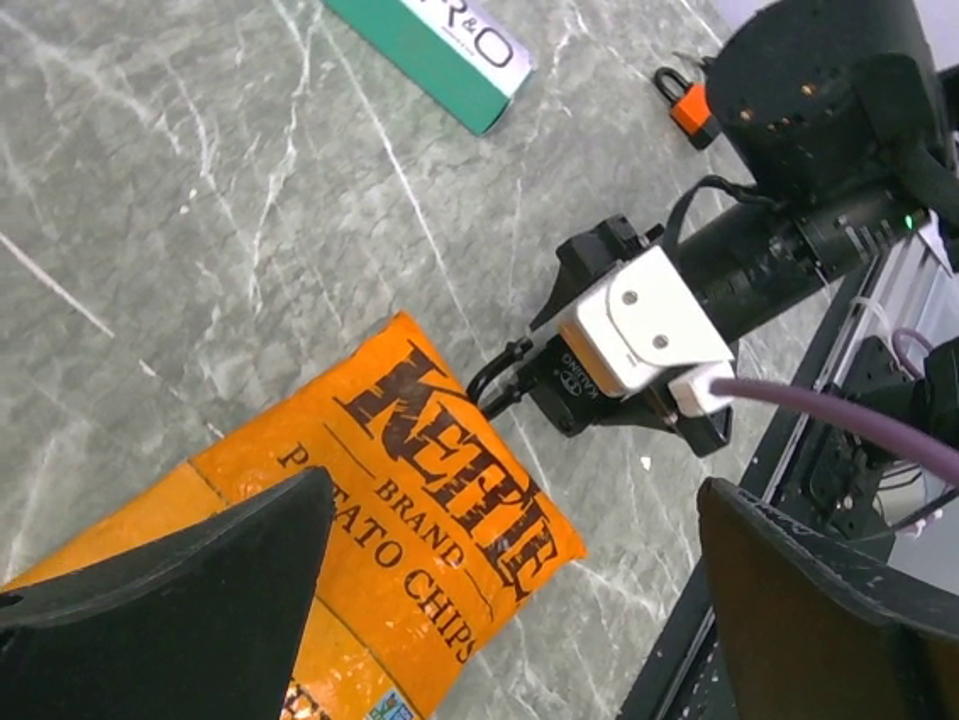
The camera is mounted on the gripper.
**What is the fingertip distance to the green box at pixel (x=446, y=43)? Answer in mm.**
341 millimetres

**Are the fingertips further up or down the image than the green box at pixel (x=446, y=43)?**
down

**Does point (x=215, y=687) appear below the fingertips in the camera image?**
yes

